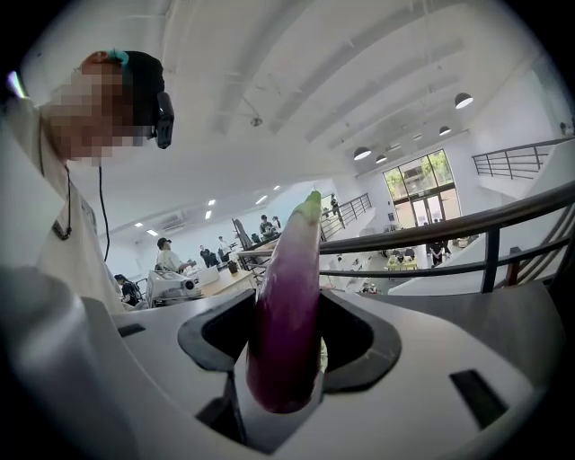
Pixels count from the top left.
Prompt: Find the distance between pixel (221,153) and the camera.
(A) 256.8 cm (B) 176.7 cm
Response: (A) 256.8 cm

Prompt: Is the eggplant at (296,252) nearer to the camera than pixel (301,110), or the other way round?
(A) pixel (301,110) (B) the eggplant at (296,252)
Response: (B) the eggplant at (296,252)

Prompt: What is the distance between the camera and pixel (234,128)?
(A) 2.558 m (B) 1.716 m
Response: (A) 2.558 m

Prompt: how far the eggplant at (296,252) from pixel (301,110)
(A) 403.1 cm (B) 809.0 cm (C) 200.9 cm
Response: (A) 403.1 cm

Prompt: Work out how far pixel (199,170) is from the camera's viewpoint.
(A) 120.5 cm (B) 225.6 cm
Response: (B) 225.6 cm

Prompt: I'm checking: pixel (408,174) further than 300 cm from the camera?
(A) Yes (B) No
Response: (A) Yes

